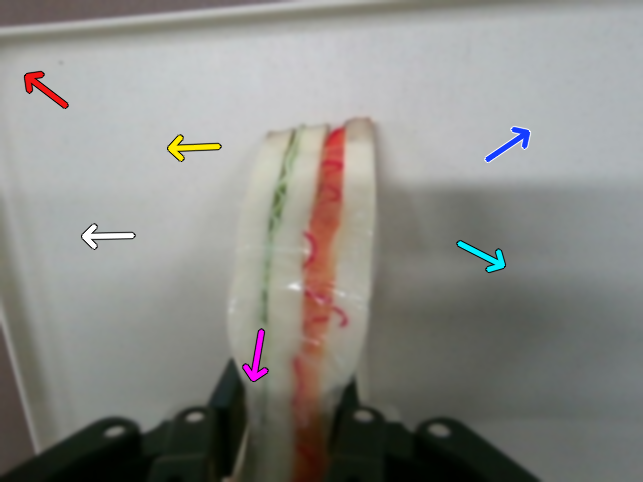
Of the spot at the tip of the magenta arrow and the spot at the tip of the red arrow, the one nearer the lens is the spot at the tip of the magenta arrow.
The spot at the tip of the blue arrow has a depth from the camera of 7.0 inches.
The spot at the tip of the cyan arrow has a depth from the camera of 7.6 inches.
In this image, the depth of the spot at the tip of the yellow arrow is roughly 7.9 inches.
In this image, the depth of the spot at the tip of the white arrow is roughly 8.7 inches.
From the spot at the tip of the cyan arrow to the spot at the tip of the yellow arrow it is 6.3 inches.
